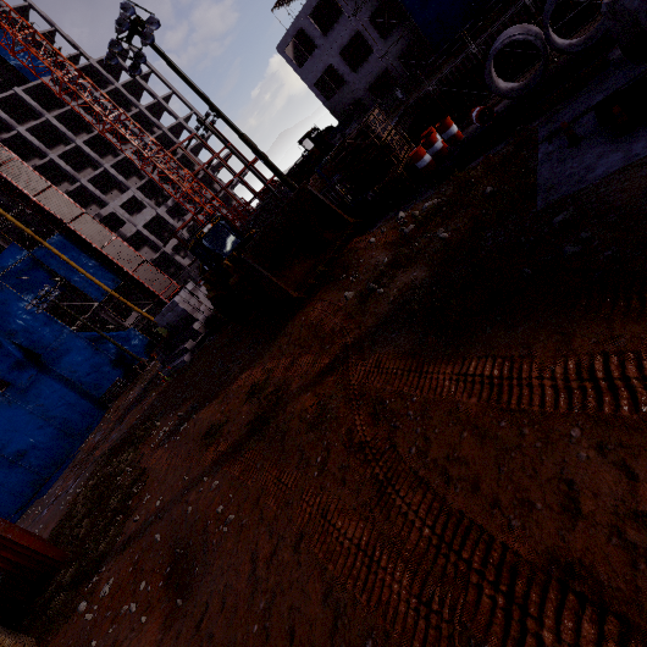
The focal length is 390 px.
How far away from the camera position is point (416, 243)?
32.7 ft

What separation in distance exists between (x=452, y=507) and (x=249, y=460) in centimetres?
545

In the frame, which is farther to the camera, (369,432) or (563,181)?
(563,181)

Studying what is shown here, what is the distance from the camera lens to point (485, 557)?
3.62 m

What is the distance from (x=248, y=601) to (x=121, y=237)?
175 ft

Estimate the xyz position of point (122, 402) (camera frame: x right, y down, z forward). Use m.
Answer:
(-17.74, 6.96, 36.43)

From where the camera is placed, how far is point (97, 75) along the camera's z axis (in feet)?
194

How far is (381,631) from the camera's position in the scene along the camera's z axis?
13.0ft

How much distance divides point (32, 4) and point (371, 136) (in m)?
72.7

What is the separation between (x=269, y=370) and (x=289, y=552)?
21.0ft

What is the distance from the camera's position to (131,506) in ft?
43.2

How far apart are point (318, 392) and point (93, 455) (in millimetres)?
24924

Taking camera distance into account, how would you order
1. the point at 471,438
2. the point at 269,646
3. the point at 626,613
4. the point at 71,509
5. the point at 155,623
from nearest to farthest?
the point at 626,613 → the point at 471,438 → the point at 269,646 → the point at 155,623 → the point at 71,509

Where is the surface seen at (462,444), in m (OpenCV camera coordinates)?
(1.68, 1.46, 4.67)

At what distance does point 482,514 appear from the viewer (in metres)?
3.92

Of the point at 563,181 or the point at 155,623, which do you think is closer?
the point at 563,181

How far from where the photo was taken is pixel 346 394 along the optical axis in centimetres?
753

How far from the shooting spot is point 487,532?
3763mm

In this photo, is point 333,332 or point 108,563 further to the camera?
point 108,563

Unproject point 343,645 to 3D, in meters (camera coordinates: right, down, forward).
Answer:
(0.23, 3.38, 4.25)

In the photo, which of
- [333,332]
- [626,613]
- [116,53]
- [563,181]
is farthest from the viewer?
[116,53]

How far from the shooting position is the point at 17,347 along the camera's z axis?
130 ft

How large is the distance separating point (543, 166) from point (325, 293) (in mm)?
7138
